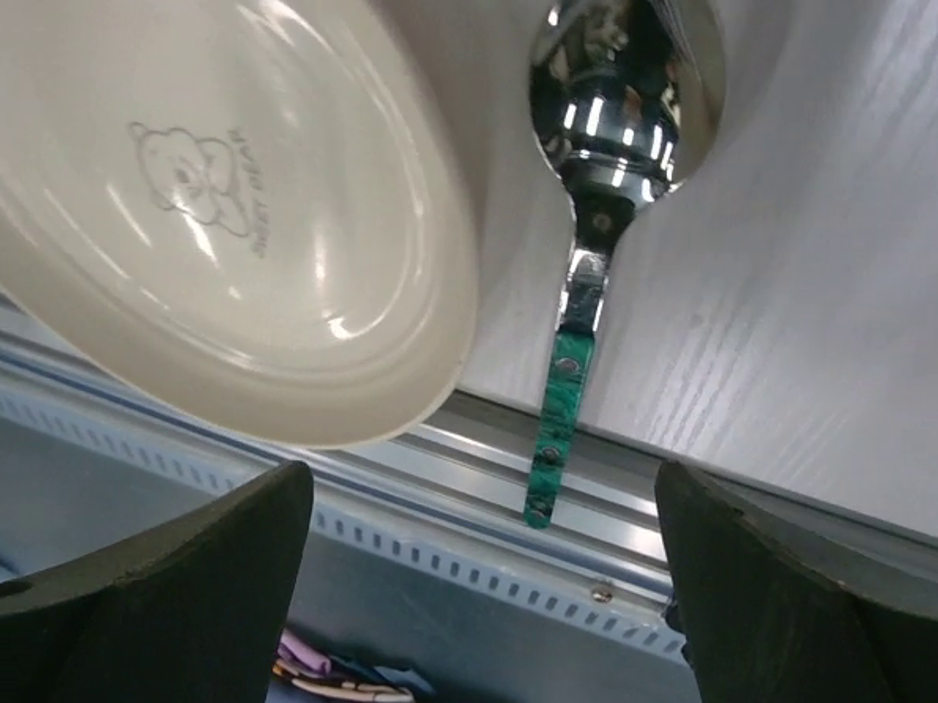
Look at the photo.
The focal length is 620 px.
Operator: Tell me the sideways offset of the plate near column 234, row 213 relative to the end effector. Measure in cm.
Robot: From here, 8.5 centimeters left.
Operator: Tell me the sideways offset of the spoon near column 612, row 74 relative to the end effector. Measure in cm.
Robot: From here, 2.7 centimeters right.
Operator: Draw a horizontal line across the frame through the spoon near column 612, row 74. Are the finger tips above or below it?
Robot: The finger tips appear below the spoon near column 612, row 74 in the frame.
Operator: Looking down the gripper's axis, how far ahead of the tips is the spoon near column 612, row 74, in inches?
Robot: The spoon near column 612, row 74 is 1.9 inches ahead.
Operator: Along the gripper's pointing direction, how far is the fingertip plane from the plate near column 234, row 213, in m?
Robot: 0.097 meters more.
